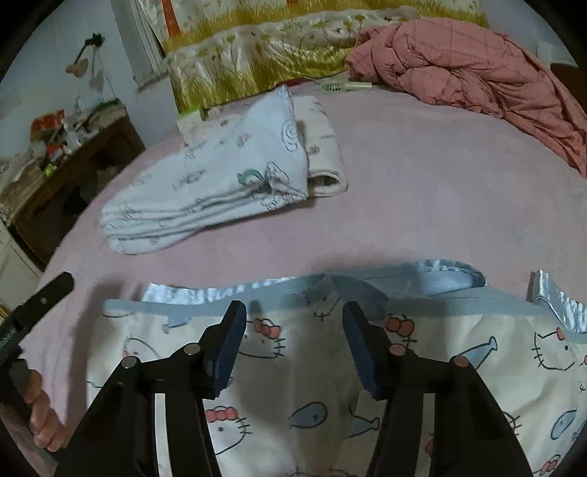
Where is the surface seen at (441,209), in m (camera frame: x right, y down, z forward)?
(0.147, -0.037, 0.187)

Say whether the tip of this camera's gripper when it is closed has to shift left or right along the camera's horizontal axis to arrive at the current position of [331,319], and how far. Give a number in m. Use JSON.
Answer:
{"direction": "right", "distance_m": 0.023}

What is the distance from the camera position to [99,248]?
28.4 cm

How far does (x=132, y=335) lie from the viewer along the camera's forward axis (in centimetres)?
13.7

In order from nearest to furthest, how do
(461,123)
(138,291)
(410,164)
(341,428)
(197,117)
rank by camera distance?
(341,428)
(138,291)
(410,164)
(461,123)
(197,117)

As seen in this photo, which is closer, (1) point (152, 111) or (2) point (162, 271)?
(2) point (162, 271)

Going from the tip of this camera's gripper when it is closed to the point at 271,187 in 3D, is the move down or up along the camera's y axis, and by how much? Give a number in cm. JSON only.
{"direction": "up", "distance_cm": 9.0}

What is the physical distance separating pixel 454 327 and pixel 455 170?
0.23 metres

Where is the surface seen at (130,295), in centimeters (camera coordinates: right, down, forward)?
(-17.9, 5.3, 19.7)

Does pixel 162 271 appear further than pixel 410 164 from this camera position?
No

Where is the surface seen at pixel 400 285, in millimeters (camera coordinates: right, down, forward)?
(72, 26, 140)

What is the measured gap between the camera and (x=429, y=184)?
0.703 ft

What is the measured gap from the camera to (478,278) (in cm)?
11.9

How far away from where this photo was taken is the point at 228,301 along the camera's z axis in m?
0.16

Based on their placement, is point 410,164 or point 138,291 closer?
point 138,291

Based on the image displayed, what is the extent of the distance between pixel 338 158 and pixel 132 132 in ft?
4.55

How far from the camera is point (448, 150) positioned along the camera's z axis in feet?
0.83

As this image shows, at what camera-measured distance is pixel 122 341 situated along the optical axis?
13.4 centimetres

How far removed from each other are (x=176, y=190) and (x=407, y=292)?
0.25m

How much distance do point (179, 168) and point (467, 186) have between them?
373mm

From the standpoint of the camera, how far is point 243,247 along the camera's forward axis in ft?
0.69

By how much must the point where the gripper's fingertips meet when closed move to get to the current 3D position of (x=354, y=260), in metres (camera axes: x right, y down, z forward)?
(0.047, -0.026, 0.045)

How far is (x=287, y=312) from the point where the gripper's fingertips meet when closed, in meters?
0.02

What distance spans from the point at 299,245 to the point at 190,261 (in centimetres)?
11.3

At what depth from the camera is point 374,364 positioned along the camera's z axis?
6.9cm

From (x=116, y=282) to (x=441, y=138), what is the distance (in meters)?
0.52

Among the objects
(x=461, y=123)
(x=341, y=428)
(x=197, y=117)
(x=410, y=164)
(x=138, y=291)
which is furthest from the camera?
(x=197, y=117)
